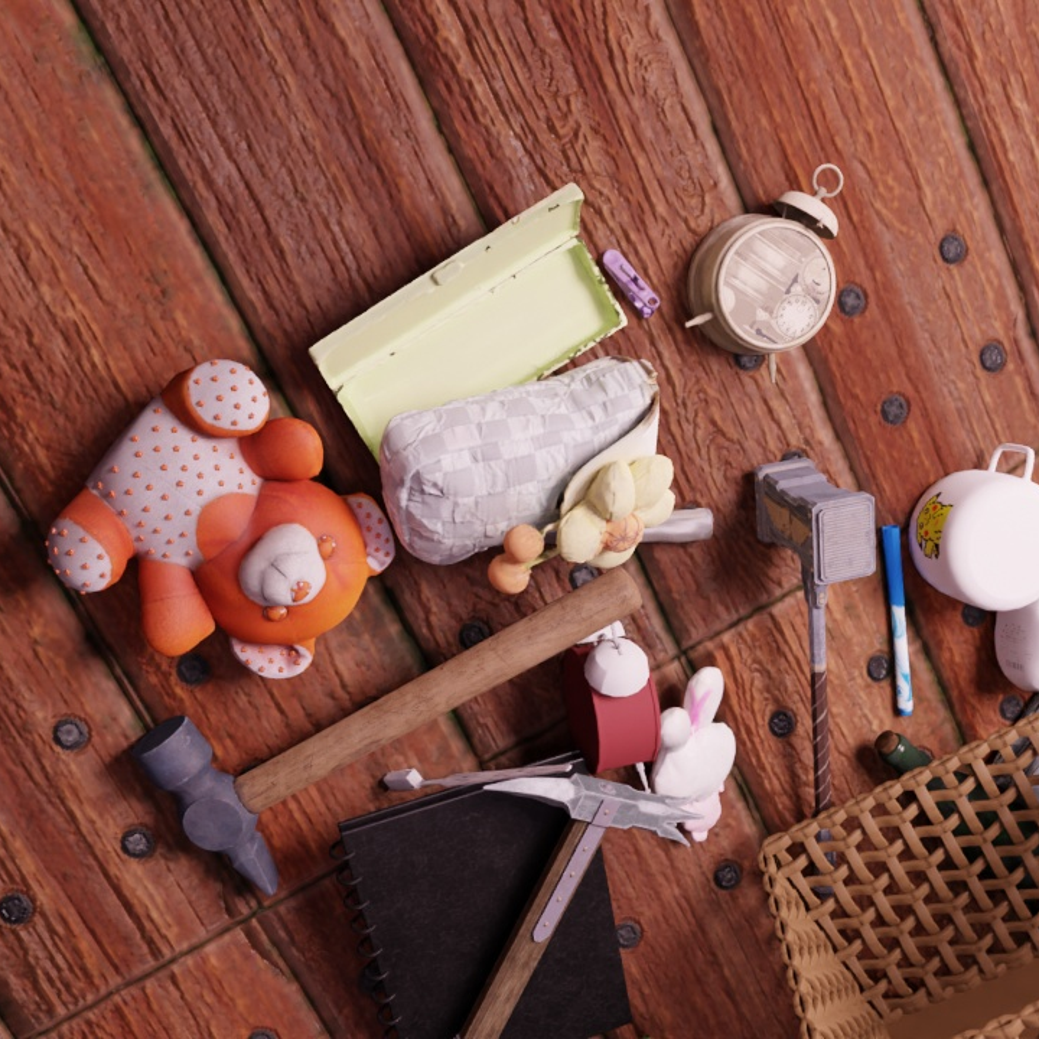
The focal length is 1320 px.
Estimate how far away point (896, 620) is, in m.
0.944
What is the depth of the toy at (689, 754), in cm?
90.5
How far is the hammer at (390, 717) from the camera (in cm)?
82.2
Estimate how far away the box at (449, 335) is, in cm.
81.5
